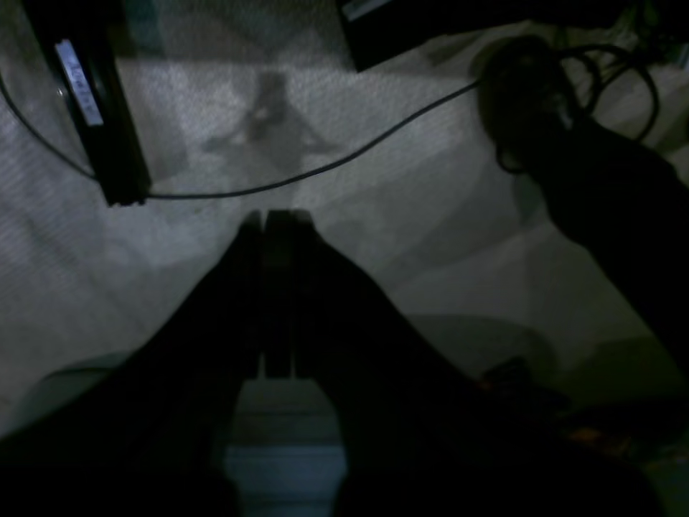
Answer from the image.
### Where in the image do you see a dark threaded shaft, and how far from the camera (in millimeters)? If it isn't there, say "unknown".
unknown

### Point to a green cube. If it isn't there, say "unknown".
unknown

